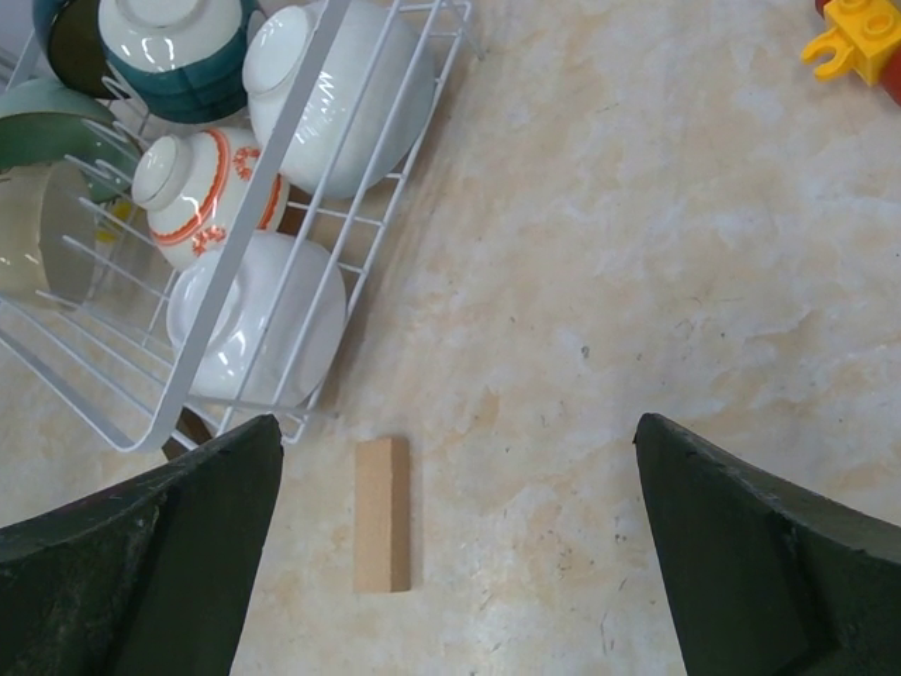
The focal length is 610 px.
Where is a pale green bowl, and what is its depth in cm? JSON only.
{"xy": [28, 130], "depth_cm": 44.4}
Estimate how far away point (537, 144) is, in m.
0.33
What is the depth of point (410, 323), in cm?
34.6
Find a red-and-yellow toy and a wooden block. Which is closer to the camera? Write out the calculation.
Red-and-yellow toy: pixel (894, 41), depth ≈ 21.8 cm
Wooden block: pixel (380, 457), depth ≈ 31.3 cm
Comparison: 21.8 < 31.3
Closer to the camera: red-and-yellow toy
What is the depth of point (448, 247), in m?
0.35
